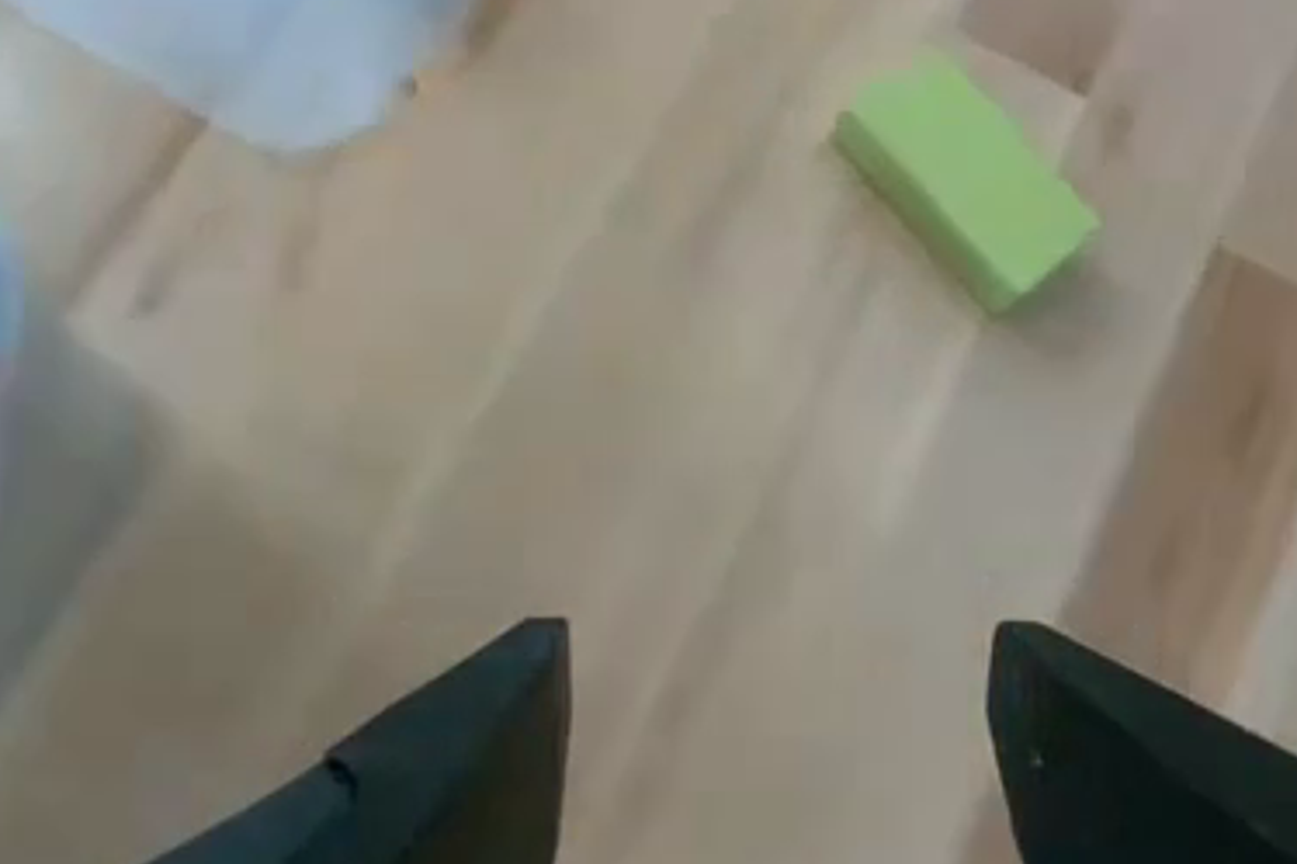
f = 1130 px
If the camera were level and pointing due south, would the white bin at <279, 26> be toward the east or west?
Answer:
East
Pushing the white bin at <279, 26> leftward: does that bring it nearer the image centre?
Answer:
No
